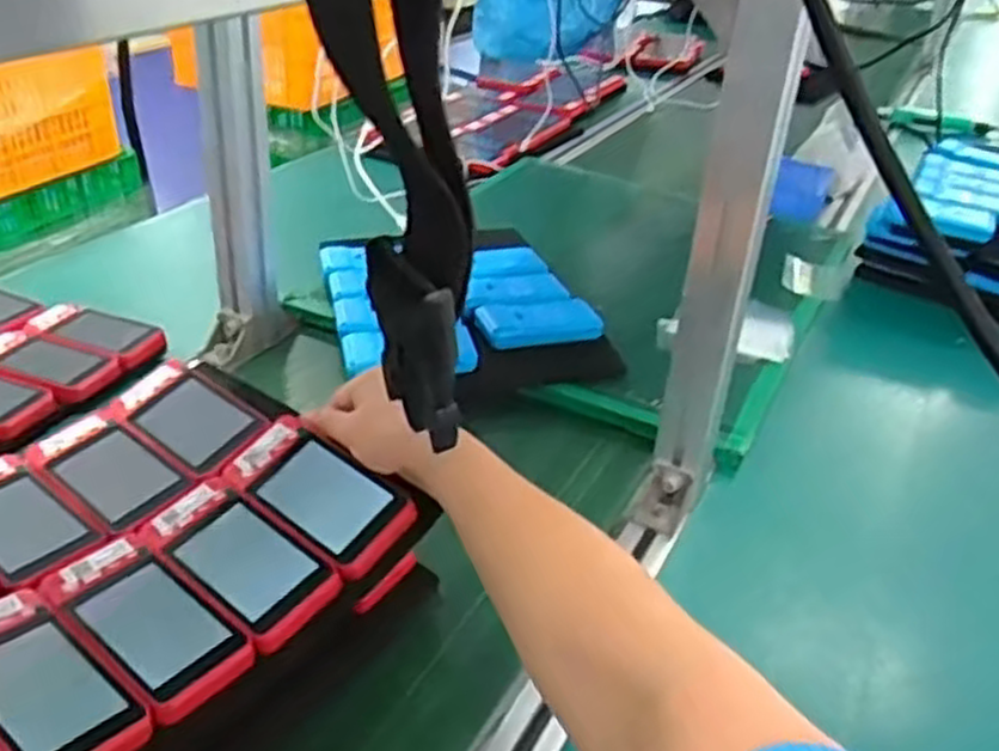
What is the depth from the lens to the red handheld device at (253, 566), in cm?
54.9
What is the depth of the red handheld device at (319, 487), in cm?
57.7
